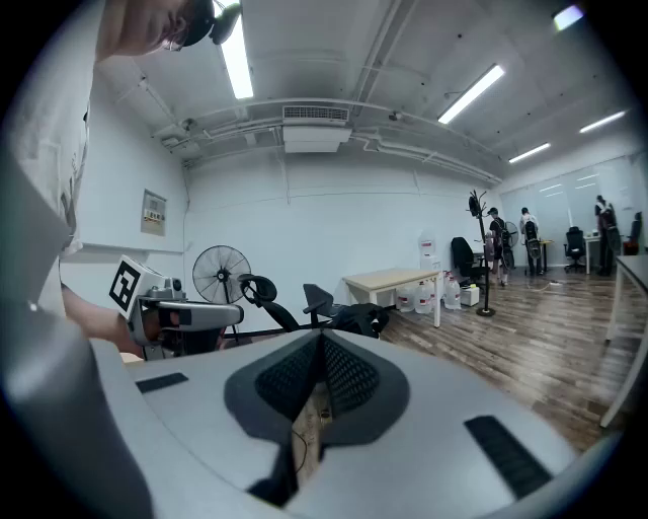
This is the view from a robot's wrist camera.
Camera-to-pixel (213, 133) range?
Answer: 1.56 m
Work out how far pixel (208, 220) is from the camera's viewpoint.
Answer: 2.10 m
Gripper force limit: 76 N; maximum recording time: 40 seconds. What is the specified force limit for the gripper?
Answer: The specified force limit for the gripper is 76 N.
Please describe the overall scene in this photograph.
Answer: The photograph shows a wide, fisheye view of a bright room with white walls, exposed ceiling pipes and strip lights. Desks, dark office chairs, a large fan, a coat stand and clear water bottles are visible, and there are people in the background. At the left, a person is close to the camera, beside a device bearing a black-and-white square marker.
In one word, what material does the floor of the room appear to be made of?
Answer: Wood
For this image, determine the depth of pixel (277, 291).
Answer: 2.25 m
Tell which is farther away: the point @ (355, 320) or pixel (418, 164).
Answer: pixel (418, 164)
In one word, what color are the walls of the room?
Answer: White
